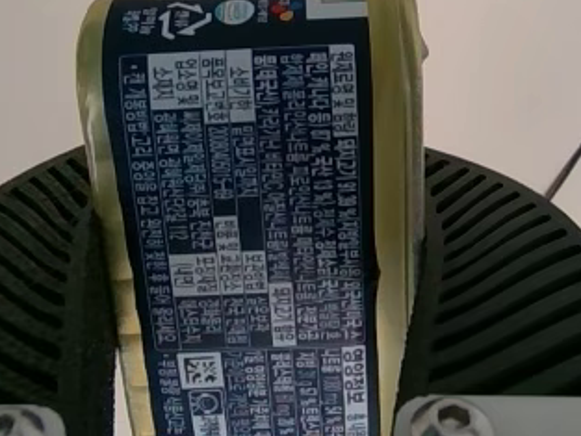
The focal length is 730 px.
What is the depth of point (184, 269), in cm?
11.2
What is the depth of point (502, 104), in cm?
56.9
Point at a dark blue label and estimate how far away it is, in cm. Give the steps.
Pixel: (236, 82)
Endpoints: (127, 242), (372, 231)
Apparent size = sqrt((372 - 127)^2 + (242 - 231)^2) = 245 px
Actual size: about 3.7 cm
Distance = focal length * actual size / apparent size = 730 * 3.7 / 245 = 11.0 cm
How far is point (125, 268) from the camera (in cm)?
11.2
